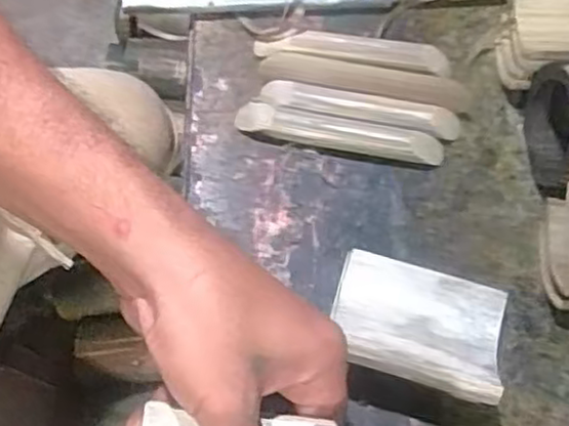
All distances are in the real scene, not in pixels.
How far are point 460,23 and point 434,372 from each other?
0.775 ft

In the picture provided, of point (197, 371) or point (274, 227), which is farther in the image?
point (274, 227)

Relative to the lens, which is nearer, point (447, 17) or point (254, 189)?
point (254, 189)

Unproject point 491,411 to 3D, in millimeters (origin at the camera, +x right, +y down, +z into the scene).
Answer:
(107, 104, 379)

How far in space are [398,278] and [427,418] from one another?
0.247 feet

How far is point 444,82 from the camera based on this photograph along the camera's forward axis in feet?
1.45

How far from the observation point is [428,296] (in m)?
0.39

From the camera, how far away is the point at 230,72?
1.442 feet

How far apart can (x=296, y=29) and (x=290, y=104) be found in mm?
53

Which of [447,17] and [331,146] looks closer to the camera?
[331,146]

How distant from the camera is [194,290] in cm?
26.7

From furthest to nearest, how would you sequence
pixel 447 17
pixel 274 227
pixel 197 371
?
pixel 447 17 → pixel 274 227 → pixel 197 371

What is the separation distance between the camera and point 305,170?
0.42 m

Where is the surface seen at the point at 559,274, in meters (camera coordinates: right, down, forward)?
(0.147, 0.034, 0.400)

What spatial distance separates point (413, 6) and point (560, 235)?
0.568 ft

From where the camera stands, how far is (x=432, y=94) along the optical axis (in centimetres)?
44.0

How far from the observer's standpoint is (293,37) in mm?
446

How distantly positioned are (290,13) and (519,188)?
0.17 metres

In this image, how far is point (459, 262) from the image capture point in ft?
1.37

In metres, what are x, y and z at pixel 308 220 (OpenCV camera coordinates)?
(0.013, 0.005, 0.415)

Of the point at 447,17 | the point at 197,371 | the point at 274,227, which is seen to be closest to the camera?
the point at 197,371

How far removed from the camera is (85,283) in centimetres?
82.5

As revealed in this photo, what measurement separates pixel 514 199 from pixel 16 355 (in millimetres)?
673
